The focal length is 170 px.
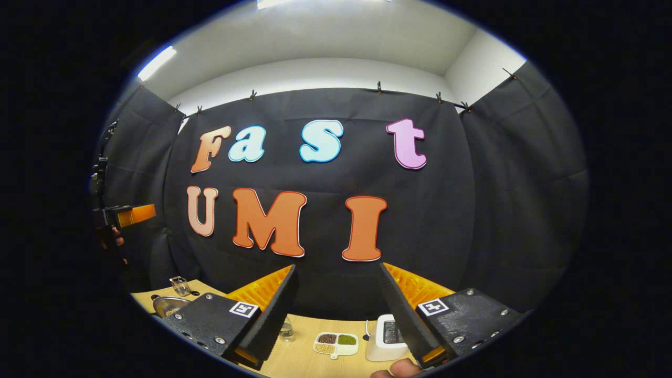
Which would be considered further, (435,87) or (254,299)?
(435,87)

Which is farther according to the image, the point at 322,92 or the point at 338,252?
the point at 322,92

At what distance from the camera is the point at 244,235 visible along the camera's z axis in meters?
0.69

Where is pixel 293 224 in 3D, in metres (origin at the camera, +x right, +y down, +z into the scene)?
(-0.185, 0.151, 0.685)

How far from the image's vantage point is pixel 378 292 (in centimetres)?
61.3

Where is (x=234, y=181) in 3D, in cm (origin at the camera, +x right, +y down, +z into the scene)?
(-51.8, -6.7, 73.6)

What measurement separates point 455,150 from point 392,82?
0.98 metres

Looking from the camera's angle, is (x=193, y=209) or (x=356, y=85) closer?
(x=193, y=209)

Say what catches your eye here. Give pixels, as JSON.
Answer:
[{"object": "small glass bottle", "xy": [285, 331]}, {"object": "white appliance", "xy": [386, 338]}, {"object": "glass jar", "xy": [180, 285]}, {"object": "wooden table", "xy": [301, 359]}, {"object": "metal vessel", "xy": [167, 304]}]

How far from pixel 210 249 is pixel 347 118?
3.594 feet

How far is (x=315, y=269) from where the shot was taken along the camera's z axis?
2.152 ft

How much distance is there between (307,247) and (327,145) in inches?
20.48

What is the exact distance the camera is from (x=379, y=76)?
1090 mm

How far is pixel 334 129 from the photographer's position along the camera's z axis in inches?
29.35

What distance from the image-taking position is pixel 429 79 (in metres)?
1.13

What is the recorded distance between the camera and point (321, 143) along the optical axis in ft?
2.42

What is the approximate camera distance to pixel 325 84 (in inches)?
43.29

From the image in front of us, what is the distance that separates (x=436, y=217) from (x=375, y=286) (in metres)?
0.45
